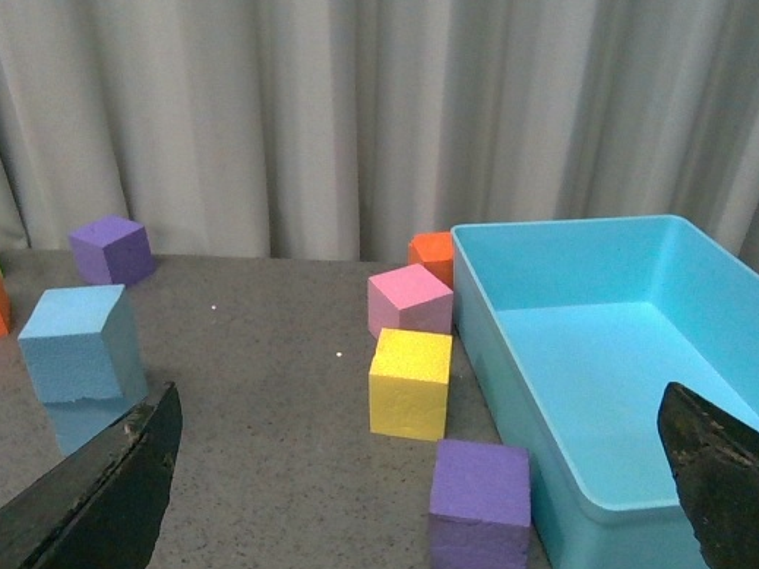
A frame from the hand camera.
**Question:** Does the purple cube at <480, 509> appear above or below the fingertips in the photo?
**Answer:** below

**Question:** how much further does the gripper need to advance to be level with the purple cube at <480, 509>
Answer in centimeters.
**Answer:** 14.4

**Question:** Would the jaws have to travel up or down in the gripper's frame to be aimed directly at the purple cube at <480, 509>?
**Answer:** down

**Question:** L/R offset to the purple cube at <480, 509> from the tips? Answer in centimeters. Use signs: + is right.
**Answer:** 6.1

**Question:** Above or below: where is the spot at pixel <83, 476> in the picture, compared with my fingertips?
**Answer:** below

